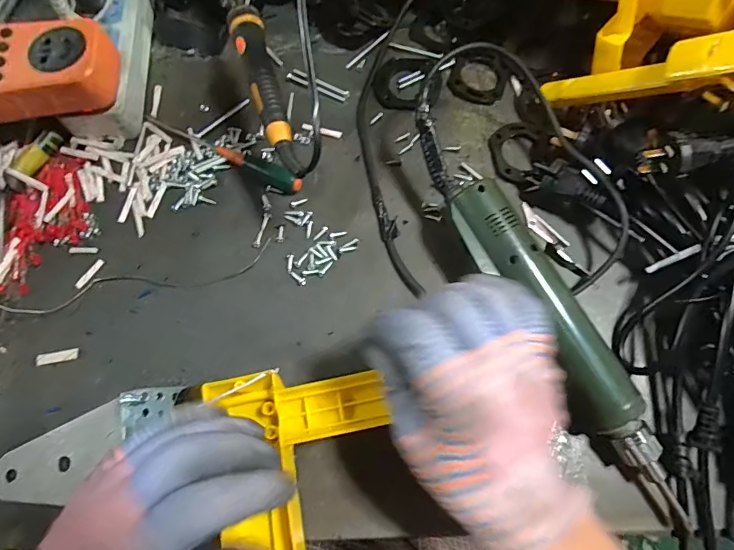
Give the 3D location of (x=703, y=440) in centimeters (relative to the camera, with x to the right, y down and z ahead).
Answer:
(21.6, 10.6, 27.2)

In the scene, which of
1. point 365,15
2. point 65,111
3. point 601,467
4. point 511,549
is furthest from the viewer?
point 365,15

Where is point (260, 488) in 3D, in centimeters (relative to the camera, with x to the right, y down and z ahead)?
(-4.8, 9.5, 19.0)

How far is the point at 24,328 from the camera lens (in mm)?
312

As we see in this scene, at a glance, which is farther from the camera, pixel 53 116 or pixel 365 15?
pixel 365 15

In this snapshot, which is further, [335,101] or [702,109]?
[335,101]

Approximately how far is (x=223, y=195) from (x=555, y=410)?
0.284 meters

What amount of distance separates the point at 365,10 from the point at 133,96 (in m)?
0.227

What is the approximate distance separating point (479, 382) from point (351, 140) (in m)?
0.255

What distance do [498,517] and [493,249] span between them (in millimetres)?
163

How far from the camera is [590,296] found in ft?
1.059

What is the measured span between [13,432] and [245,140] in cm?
27.3

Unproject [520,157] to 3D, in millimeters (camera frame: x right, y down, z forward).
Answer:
(133, -101, 366)

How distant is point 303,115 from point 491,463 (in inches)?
12.39

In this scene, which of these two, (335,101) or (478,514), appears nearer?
(478,514)

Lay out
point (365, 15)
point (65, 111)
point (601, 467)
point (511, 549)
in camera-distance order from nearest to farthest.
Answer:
point (511, 549) → point (601, 467) → point (65, 111) → point (365, 15)

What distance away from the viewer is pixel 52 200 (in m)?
0.340

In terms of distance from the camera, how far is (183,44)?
1.311ft

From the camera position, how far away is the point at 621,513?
0.275 meters

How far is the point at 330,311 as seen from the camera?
1.035 feet

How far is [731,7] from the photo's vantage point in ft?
1.040

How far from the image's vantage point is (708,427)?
0.883ft

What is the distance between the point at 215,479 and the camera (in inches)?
7.35
